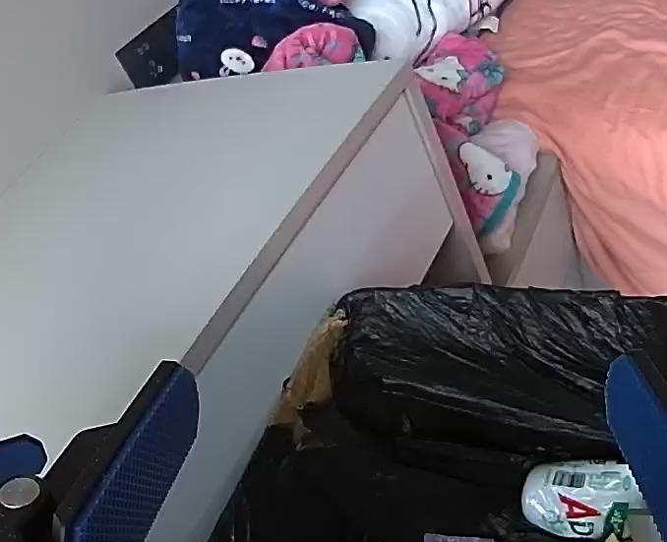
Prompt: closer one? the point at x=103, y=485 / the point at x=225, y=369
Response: point at x=103, y=485

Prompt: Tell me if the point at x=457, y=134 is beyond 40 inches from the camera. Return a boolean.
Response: false

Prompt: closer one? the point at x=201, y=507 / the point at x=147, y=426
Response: point at x=147, y=426

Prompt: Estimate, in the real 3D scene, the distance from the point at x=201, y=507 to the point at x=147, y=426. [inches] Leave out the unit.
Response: 11.5

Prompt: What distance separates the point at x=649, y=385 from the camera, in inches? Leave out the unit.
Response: 3.8

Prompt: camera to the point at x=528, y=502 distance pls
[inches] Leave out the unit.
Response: 17.6

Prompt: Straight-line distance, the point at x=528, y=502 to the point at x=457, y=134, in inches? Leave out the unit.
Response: 17.2

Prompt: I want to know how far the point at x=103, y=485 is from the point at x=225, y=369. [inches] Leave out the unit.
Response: 11.2

